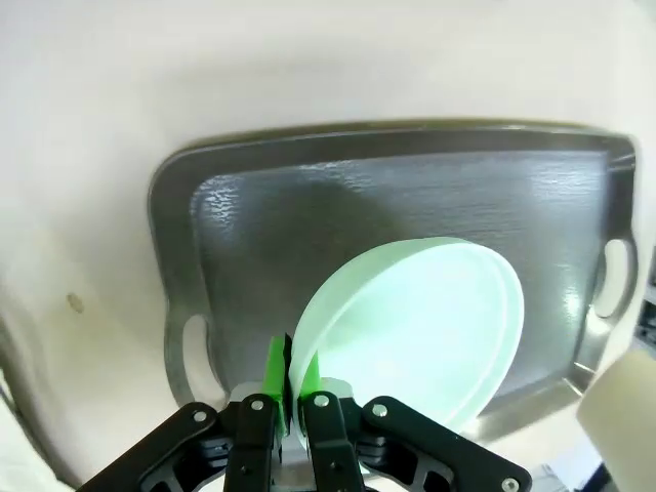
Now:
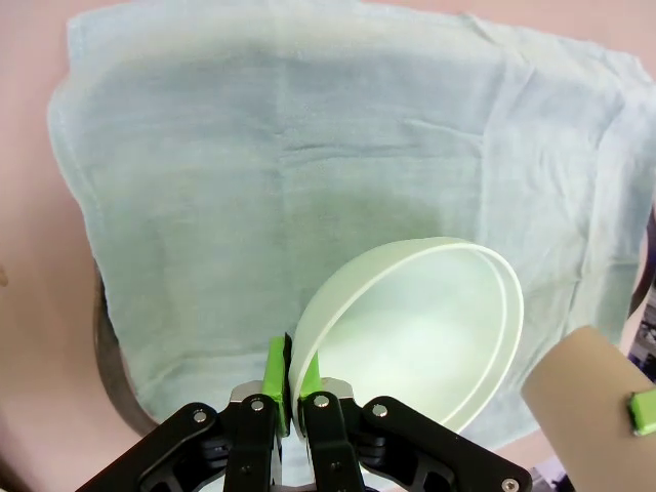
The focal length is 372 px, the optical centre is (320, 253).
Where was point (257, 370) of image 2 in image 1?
hidden
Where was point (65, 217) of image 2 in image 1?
[136, 260]
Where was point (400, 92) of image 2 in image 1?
[393, 159]
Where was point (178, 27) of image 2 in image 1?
[220, 114]
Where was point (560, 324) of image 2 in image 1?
[546, 335]
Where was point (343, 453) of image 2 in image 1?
on the gripper
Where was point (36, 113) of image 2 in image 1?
[108, 178]
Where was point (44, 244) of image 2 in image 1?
[118, 280]
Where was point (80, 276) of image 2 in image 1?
[148, 304]
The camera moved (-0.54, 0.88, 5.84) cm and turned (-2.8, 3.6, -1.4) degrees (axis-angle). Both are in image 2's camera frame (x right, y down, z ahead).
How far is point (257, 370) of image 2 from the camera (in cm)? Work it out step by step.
Match in image 1: hidden, so can't triangulate
Depth by eye ≈ 20.1 cm
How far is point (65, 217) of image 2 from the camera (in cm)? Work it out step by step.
Match in image 1: (136, 260)
Lens distortion: too large to triangulate
Depth by eye ≈ 15.6 cm
